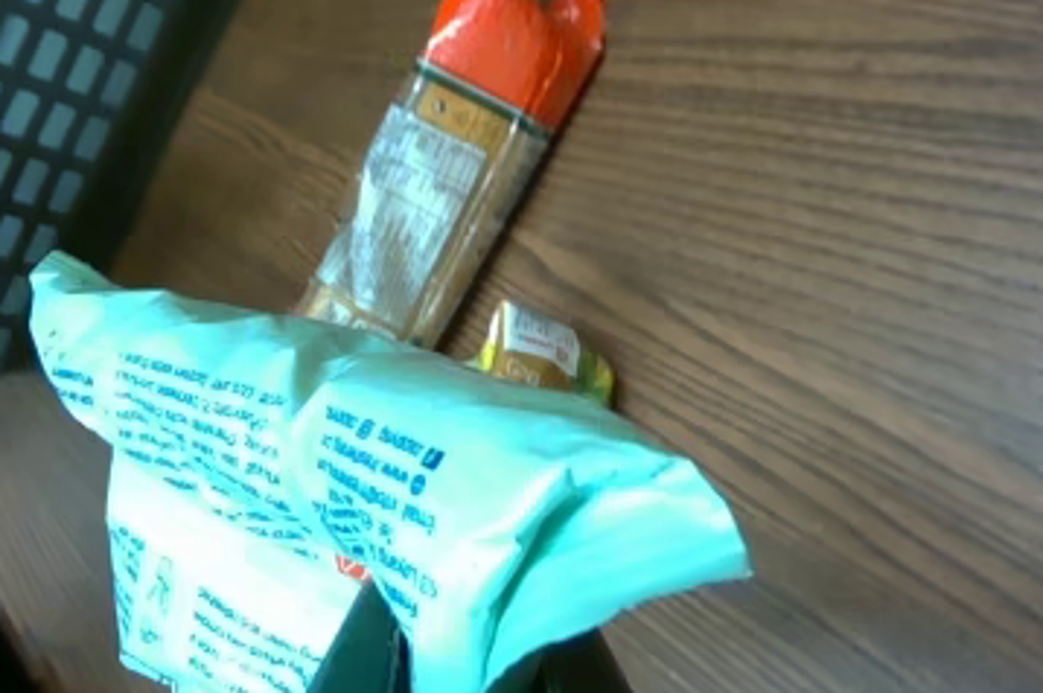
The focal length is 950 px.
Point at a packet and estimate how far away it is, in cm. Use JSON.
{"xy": [482, 106], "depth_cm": 37.5}
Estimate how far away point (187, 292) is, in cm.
55.3
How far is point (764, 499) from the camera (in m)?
0.316
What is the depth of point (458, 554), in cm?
7.6
